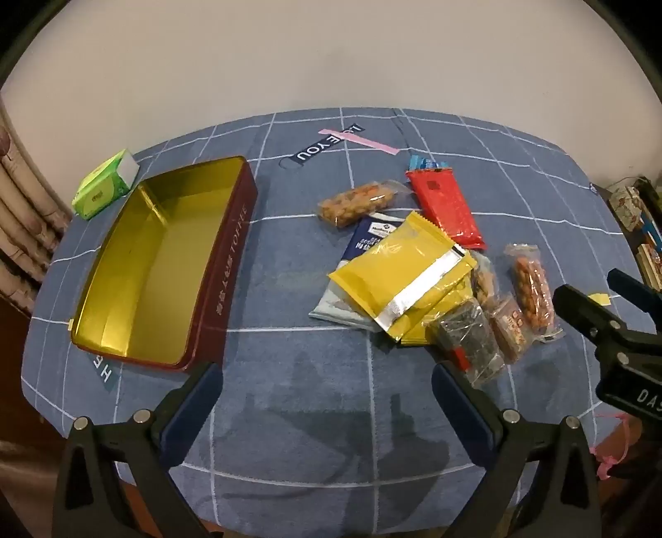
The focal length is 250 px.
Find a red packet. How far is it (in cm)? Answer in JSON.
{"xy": [444, 206], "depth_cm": 23.5}
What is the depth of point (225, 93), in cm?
35.7
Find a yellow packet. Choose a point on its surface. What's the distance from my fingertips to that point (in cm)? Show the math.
Where the fingertips would meet: pixel (325, 351), depth ~ 13.1 cm
Yellow packet: pixel (396, 281), depth ~ 17.7 cm
Ahead = object depth - fingertip depth = 17.7 - 13.1 = 4.6 cm
Right of the fingertips ~ 5.0 cm
Down from the fingertips ~ -3.8 cm
Straight-line distance = sqrt(ahead**2 + right**2 + down**2) = sqrt(4.6**2 + 5.0**2 + (-3.8)**2) = 7.8 cm
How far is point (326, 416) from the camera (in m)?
0.168
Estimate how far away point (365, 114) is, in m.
0.380
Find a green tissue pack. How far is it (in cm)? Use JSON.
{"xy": [123, 166], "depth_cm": 31.4}
